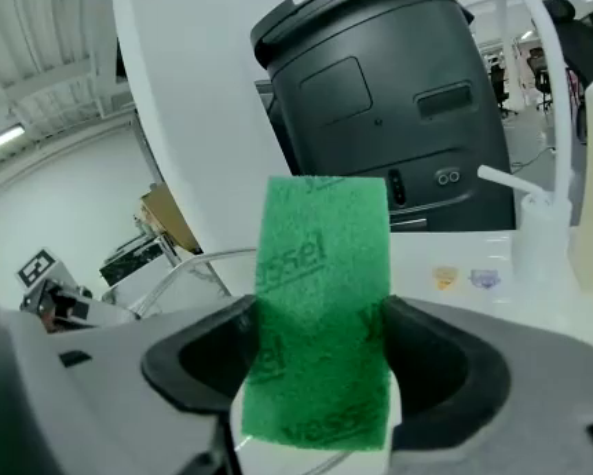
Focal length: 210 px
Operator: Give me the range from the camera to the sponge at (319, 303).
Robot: 11.4 centimetres
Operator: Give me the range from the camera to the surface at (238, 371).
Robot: 10.1 centimetres
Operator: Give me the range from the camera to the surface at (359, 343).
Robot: 11.0 centimetres
